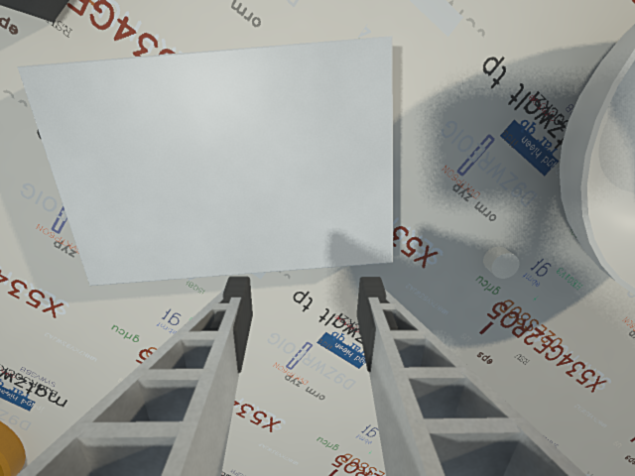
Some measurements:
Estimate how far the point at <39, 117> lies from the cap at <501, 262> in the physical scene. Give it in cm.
Around 29.7 cm, point to point.

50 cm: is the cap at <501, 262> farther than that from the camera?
No

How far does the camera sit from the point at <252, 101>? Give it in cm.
Maybe 19.5 cm.

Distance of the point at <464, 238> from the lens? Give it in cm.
Maybe 25.7 cm.

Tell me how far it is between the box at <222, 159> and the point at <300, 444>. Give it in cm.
I'd say 26.3 cm.

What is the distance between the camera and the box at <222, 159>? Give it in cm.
20.5 cm.

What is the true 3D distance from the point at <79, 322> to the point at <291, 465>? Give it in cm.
22.3 cm or so.

